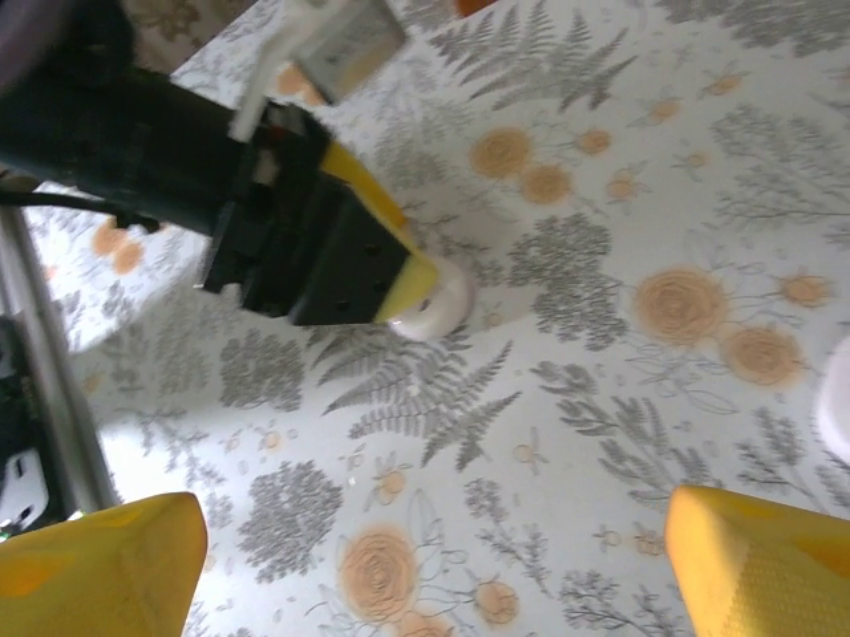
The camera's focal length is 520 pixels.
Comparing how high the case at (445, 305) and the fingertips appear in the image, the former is higher.
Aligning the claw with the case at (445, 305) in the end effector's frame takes 0.009m right and 0.039m down.
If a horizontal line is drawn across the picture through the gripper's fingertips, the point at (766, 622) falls below it.
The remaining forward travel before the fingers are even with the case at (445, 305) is 0.182m.
